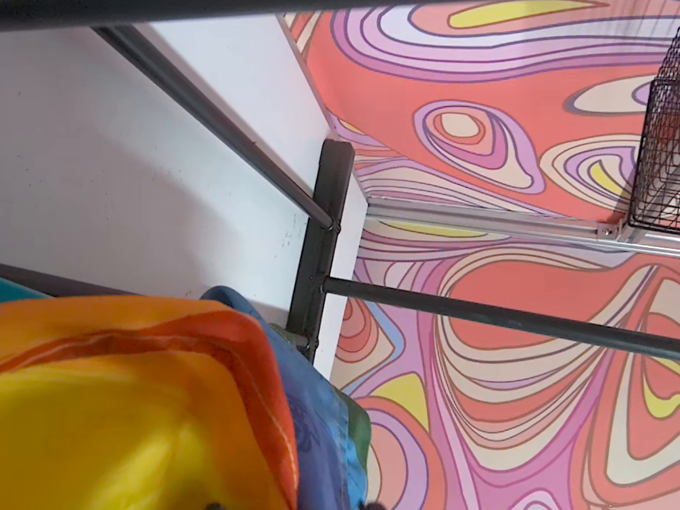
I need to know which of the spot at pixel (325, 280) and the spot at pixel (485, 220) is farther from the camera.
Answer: The spot at pixel (485, 220) is more distant.
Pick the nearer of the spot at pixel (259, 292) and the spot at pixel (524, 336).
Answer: The spot at pixel (259, 292) is closest.
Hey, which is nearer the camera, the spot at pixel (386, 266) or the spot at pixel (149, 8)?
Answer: Should be the spot at pixel (149, 8).
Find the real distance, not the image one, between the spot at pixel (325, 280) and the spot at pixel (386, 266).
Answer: The distance is about 34.0 cm.
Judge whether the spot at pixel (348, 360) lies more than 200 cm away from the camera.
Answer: Nope.
